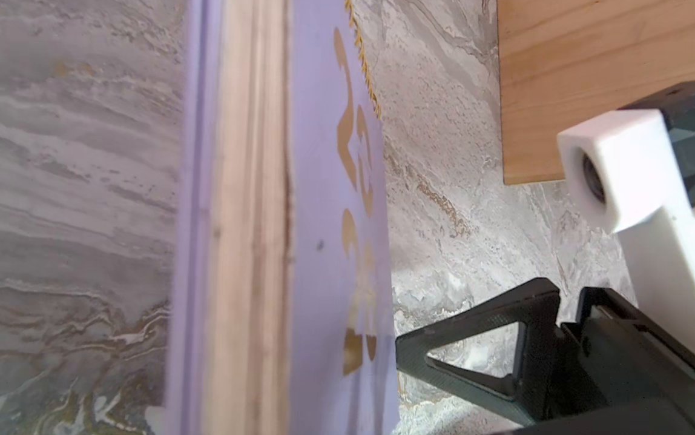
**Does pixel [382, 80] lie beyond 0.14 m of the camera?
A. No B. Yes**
B

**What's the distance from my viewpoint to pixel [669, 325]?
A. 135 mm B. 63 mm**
A

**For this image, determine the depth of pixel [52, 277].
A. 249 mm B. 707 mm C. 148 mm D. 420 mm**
C

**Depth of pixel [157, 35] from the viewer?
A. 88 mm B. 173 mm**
B

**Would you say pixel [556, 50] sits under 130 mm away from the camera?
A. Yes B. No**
B

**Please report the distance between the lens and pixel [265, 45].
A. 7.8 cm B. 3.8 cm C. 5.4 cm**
C

